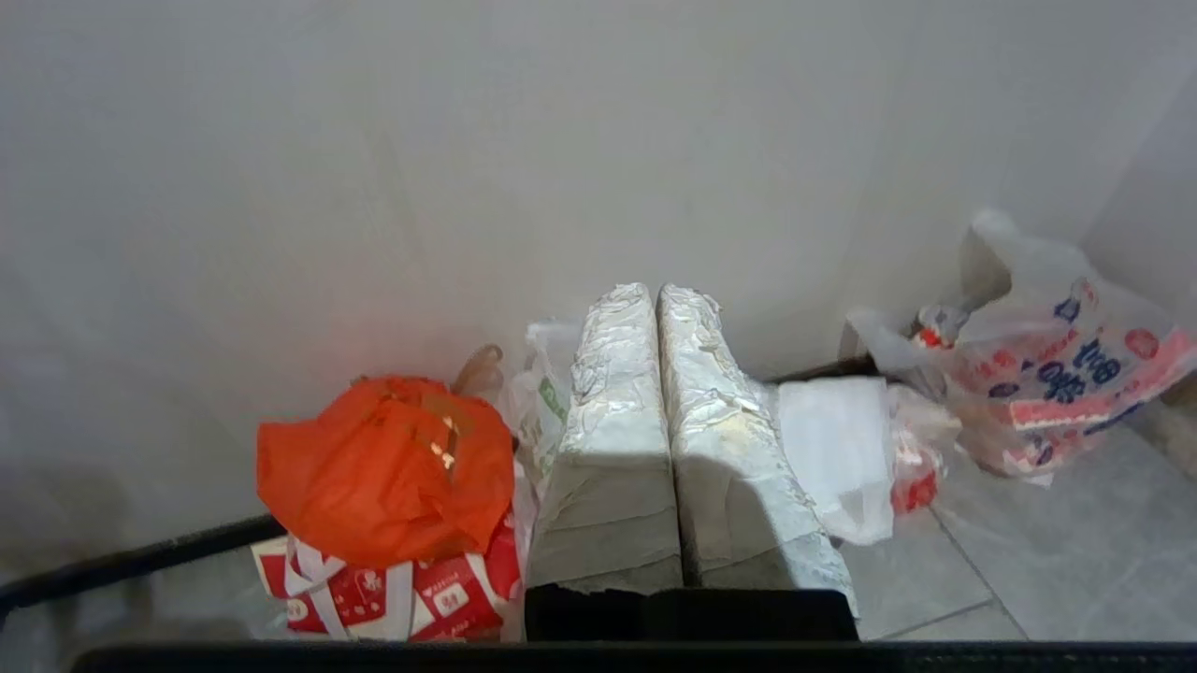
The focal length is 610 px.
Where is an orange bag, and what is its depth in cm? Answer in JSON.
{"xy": [384, 475], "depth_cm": 55.9}
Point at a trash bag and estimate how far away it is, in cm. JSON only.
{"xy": [1066, 353], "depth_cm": 74.2}
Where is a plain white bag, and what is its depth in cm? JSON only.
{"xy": [833, 409], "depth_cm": 76.3}
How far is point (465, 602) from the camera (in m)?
0.656
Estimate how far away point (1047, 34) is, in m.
0.637
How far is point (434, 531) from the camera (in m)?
0.577
